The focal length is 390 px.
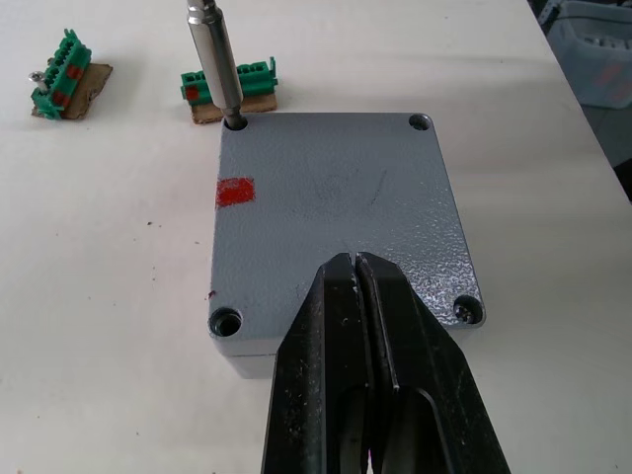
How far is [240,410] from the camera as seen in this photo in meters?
0.137

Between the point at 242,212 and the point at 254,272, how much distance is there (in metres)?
0.019

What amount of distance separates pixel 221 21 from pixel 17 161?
15.3 centimetres

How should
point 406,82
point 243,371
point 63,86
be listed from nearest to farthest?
point 243,371 → point 63,86 → point 406,82

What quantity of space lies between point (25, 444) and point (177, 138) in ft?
0.459

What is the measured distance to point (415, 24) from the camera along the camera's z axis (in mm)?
251

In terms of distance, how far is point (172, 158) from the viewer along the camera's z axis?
0.190 m

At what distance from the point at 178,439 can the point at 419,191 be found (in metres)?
0.116

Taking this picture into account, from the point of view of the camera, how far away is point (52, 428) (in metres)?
0.132

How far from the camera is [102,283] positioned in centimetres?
15.7

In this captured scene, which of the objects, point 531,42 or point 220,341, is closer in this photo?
point 220,341

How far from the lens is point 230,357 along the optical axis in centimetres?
10.8

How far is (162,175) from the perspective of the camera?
18.5 cm

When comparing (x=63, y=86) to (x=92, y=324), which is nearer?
(x=92, y=324)

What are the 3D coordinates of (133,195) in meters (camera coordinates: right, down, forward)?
(-0.084, -0.019, 0.179)

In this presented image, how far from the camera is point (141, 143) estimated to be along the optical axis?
19.4 cm

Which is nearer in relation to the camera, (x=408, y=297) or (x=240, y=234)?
(x=408, y=297)

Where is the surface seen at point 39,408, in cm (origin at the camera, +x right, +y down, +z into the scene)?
(-9.8, 6.1, 13.5)

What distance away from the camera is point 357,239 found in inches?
4.28

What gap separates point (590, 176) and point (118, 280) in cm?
23.1

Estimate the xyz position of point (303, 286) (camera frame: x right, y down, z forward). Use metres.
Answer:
(-0.003, 0.013, 0.101)

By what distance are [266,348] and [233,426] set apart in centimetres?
5.3

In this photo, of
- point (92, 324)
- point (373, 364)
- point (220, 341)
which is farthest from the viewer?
point (92, 324)
